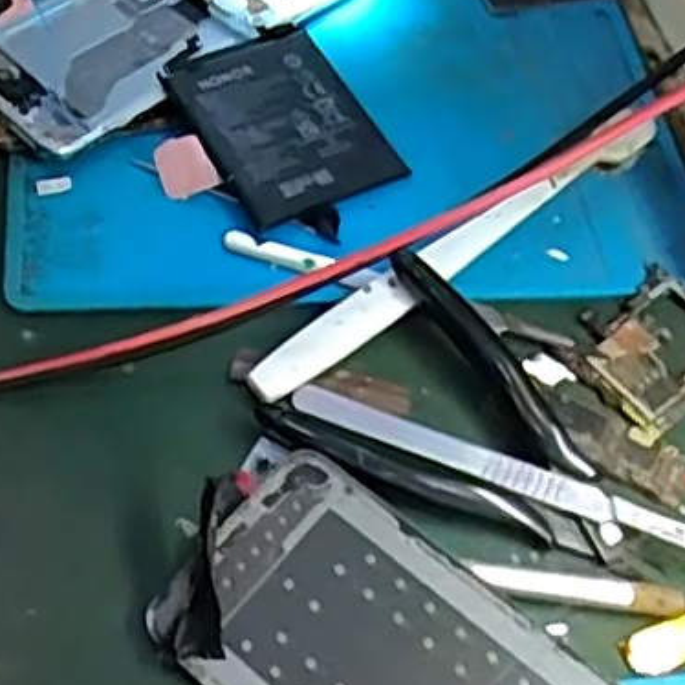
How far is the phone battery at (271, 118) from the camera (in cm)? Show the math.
Edges: (162, 80), (408, 175)
Physical size ≈ 9.6 cm
Size in the image = sqrt((408 - 162)^2 + (175 - 80)^2) = 264 px
Focal length ≈ 1040 px
Depth = focal length * physical size / size in the image = 1040 * 9.6 / 264 = 37.8 cm
